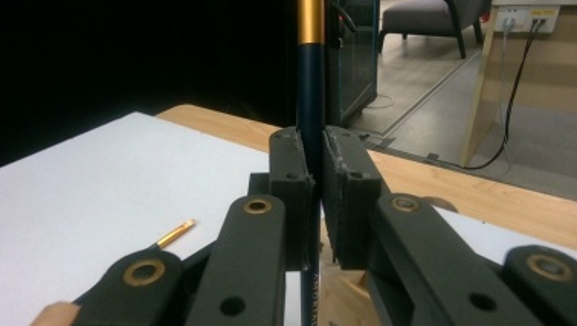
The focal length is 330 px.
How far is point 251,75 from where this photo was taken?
1.527 metres

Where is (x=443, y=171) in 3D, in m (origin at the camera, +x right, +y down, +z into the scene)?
(0.193, 0.011, 0.413)

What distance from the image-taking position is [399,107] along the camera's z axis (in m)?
2.194

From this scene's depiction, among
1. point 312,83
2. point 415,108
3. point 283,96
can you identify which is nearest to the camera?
point 312,83

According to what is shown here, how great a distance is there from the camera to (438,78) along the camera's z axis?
2.572m

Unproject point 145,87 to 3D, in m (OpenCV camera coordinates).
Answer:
(-0.567, -0.300, 1.312)

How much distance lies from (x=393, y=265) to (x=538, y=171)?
1784mm

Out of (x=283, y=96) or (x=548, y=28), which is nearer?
(x=548, y=28)

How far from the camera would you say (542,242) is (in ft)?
0.910

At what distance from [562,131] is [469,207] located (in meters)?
1.870

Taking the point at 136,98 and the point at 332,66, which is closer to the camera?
the point at 136,98

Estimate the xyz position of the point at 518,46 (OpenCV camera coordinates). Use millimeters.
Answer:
(824, -419, 1190)

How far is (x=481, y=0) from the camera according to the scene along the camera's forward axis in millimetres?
3078

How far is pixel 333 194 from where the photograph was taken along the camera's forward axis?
0.087 m

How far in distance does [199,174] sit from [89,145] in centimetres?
24.2

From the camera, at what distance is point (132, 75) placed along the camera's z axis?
125.4 cm

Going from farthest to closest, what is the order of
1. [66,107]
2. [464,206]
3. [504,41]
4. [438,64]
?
[438,64]
[504,41]
[66,107]
[464,206]

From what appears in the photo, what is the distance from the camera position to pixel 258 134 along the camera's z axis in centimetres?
54.2

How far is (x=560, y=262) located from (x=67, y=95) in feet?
4.301

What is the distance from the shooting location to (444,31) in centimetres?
294.5

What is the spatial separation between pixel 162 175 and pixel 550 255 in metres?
0.428

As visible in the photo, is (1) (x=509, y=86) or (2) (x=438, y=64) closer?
(1) (x=509, y=86)
